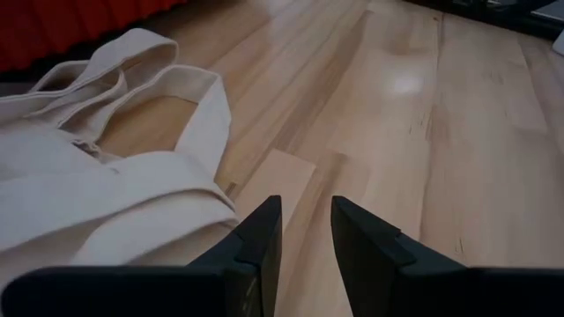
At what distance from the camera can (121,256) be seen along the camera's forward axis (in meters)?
0.125

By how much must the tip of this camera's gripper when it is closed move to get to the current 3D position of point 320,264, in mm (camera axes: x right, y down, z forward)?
(13, 48, 76)

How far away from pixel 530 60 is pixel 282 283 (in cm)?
55.5

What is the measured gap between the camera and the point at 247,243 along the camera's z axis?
6.8 cm

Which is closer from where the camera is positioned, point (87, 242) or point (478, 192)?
point (87, 242)

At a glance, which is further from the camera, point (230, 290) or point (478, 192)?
point (478, 192)

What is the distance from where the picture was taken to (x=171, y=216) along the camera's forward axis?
0.473 ft

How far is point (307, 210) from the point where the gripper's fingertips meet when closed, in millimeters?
104

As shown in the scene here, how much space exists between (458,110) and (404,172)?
5.77 inches

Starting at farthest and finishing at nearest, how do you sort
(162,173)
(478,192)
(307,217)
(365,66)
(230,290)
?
(365,66), (478,192), (307,217), (162,173), (230,290)

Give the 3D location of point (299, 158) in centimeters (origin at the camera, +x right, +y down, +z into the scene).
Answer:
(1.3, -0.2, 24.7)

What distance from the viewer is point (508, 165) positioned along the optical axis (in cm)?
27.9

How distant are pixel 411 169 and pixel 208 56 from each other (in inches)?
10.10

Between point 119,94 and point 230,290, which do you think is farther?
point 119,94

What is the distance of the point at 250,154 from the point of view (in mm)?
243

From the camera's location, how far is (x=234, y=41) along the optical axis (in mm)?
372

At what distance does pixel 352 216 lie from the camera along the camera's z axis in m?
0.086

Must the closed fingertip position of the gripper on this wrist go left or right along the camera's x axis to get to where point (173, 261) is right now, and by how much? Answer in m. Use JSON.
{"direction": "left", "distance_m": 0.064}

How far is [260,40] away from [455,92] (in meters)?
0.263

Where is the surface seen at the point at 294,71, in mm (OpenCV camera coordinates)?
(13, -108, 343)

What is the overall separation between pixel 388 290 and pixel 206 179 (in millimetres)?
134

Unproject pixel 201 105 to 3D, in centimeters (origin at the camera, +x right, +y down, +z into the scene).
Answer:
(-7.4, -5.0, 25.3)

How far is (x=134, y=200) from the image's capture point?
0.480 feet

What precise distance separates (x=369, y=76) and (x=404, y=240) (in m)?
0.325

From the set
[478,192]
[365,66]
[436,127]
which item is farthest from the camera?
[365,66]

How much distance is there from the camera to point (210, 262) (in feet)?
0.194

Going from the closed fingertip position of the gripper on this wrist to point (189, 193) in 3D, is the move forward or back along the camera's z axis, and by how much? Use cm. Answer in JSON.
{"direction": "forward", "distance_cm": 4.9}
